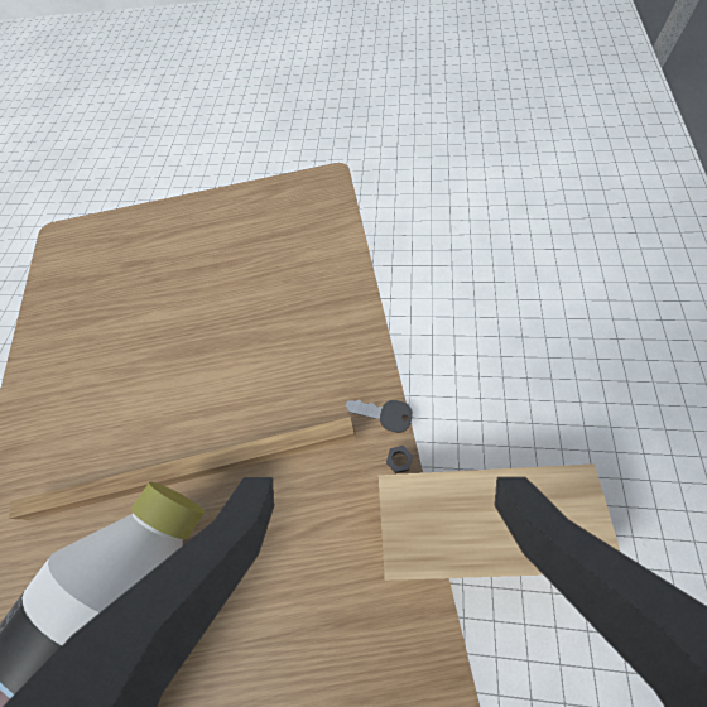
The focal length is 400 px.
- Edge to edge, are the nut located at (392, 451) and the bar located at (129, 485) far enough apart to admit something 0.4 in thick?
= yes
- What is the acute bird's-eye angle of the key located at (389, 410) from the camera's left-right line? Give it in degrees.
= 16
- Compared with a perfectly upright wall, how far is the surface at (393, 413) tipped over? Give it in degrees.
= 90
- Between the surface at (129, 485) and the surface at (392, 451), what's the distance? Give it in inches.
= 5.7
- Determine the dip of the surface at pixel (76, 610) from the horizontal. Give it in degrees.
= 14
